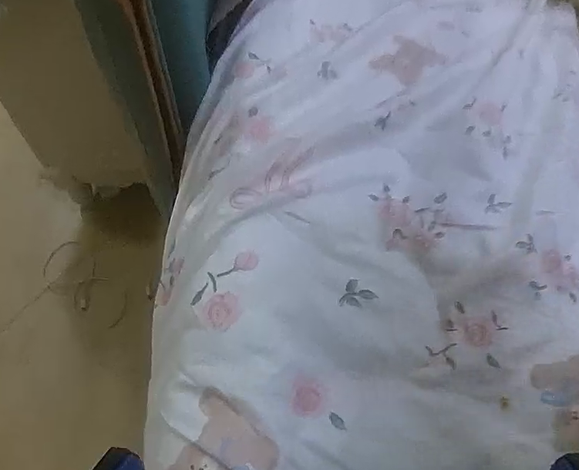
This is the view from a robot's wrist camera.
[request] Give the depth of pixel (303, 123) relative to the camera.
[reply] 0.310 m
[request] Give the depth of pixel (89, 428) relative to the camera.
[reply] 0.687 m
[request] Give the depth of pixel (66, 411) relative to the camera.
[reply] 0.705 m
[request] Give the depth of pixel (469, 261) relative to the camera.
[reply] 0.271 m
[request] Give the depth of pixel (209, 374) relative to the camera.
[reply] 0.227 m
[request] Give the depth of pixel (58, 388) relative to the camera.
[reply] 0.726 m
